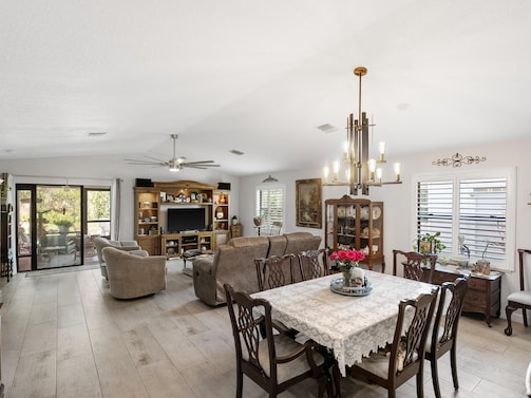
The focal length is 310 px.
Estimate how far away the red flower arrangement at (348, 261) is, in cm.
277.0
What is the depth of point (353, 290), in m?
2.74
